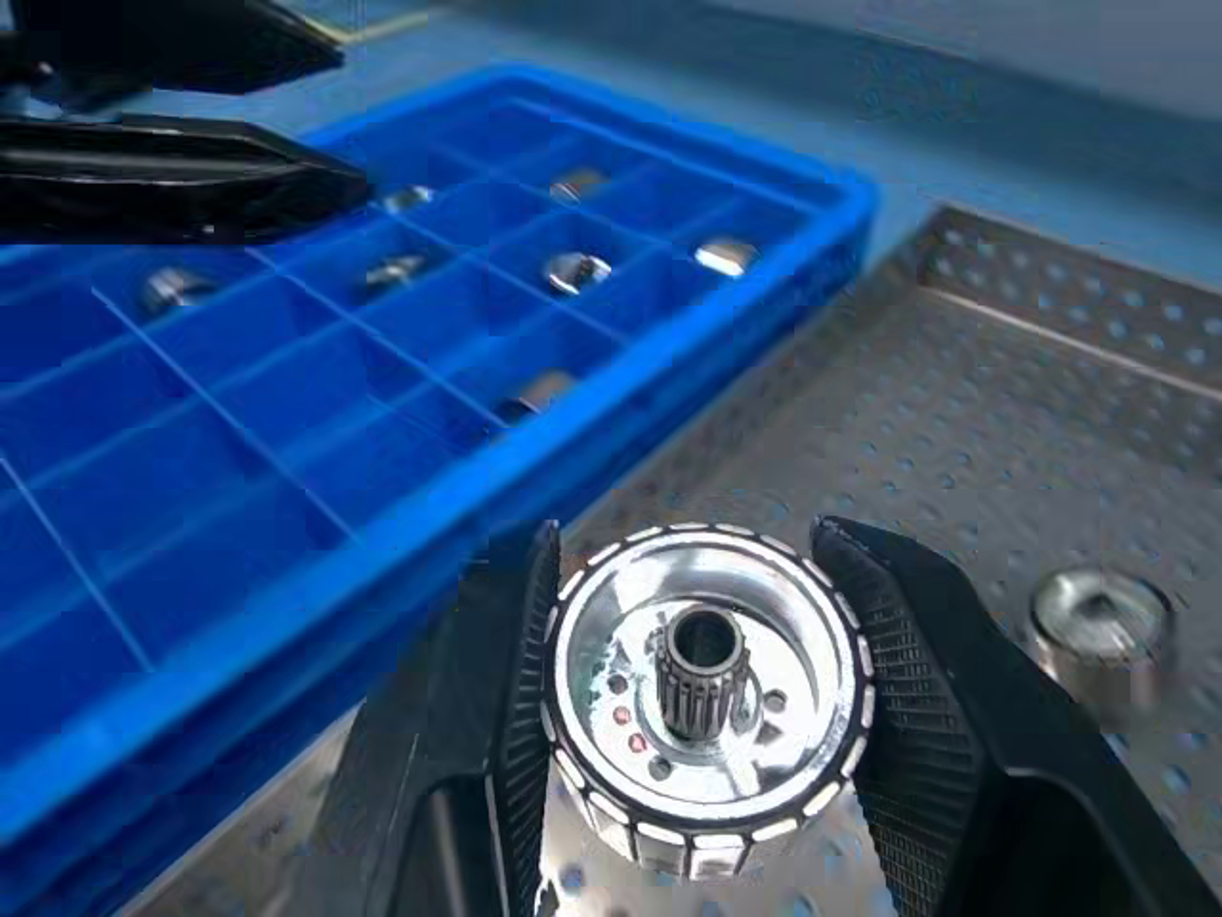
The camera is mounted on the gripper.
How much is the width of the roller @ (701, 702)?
1.4 inches.
